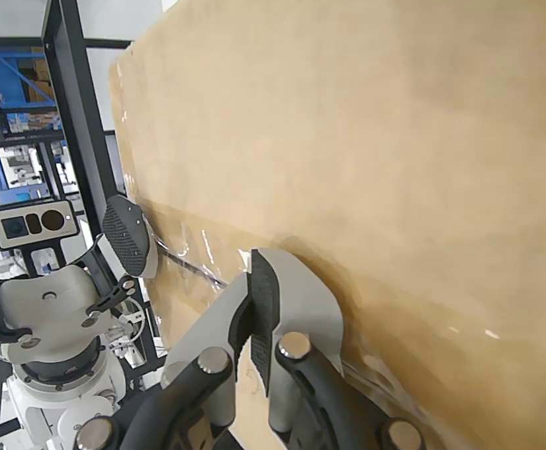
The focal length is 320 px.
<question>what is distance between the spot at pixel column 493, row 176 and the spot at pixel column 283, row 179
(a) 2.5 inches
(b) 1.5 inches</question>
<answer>(a) 2.5 inches</answer>
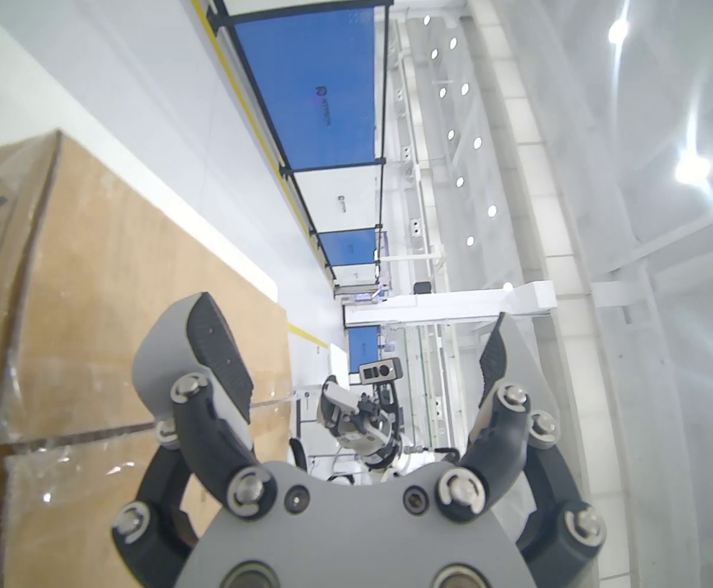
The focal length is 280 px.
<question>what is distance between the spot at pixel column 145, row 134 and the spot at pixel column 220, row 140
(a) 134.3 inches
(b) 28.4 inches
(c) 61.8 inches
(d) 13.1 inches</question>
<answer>(b) 28.4 inches</answer>
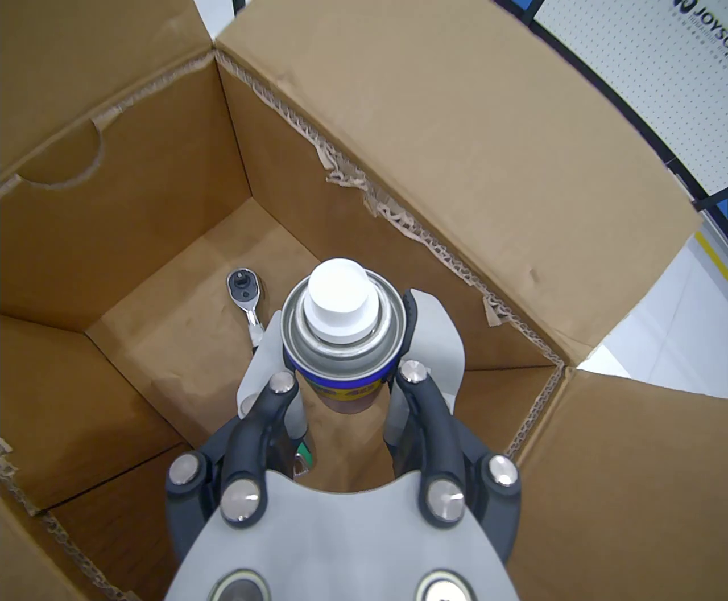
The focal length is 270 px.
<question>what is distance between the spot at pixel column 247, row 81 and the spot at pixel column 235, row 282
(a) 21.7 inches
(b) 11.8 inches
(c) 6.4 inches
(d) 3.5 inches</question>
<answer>(c) 6.4 inches</answer>
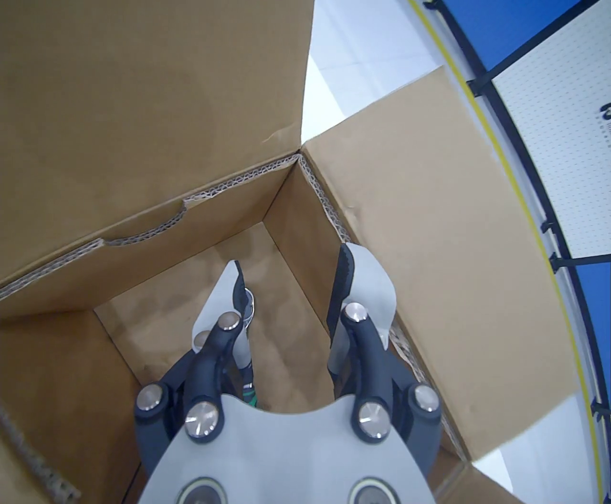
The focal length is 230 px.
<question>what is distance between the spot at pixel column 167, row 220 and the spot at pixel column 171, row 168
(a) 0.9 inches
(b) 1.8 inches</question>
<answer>(b) 1.8 inches</answer>
